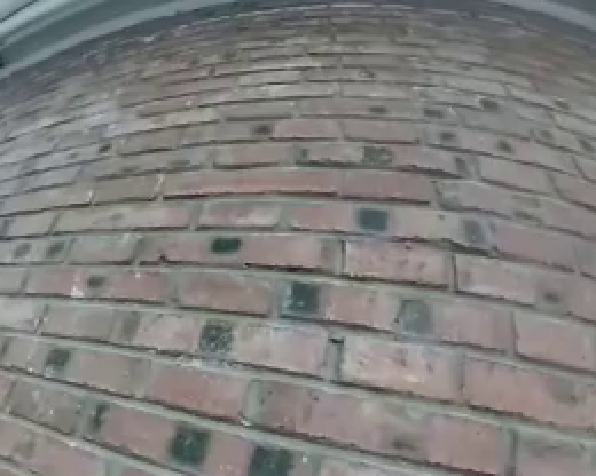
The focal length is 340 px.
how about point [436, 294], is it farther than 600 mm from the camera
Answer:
No.
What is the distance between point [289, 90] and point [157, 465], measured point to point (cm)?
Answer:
Roughly 62.3 cm.
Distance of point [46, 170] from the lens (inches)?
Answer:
Roughly 22.8 in.
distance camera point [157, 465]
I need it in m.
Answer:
Roughly 0.258 m.
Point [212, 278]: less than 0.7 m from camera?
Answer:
Yes.
